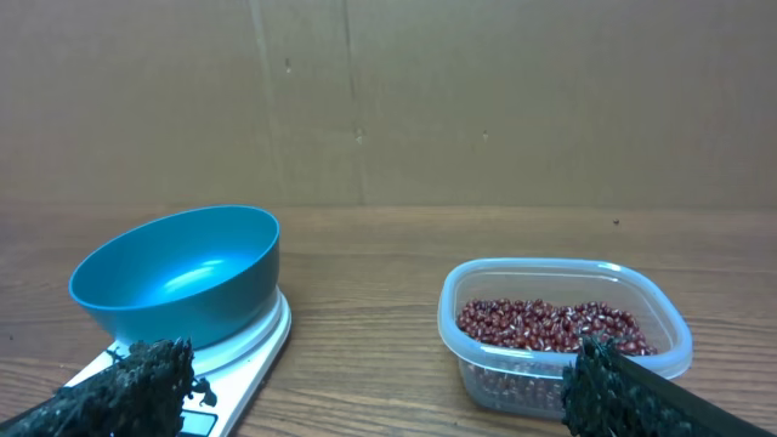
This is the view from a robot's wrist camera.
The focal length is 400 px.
With the gripper as reference, the white scale seen at column 233, row 363 sits to the left.
The lateral offset of the blue bowl seen at column 176, row 281 from the gripper fingertips is 8 inches to the left.
Only counting the approach direction, the blue bowl seen at column 176, row 281 is forward of the fingertip plane by 10 inches.
Measured in the wrist cam image, the white scale seen at column 233, row 363's vertical distance from the end effector's aim line is 7 inches down.
